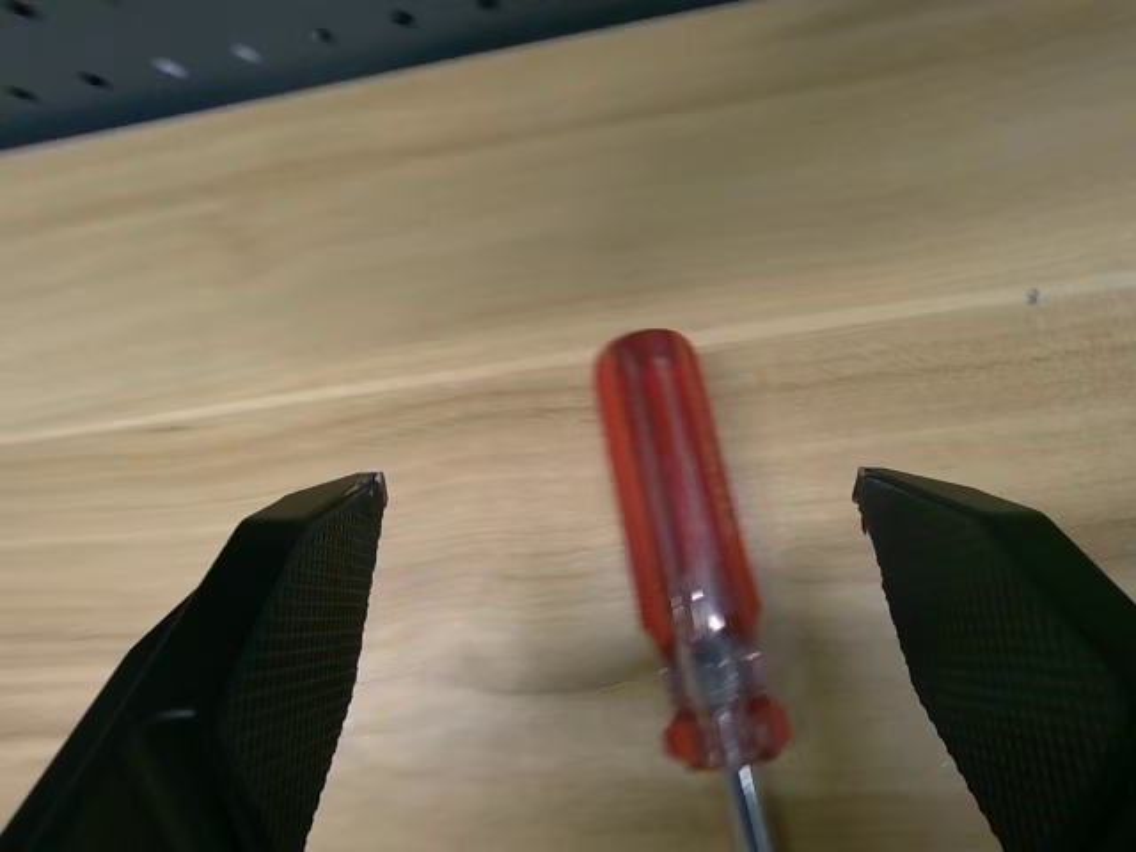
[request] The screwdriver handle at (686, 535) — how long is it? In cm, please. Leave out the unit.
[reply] 9
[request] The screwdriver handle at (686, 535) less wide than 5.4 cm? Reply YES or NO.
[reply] YES
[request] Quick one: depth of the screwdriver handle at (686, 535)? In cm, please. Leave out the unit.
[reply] 14
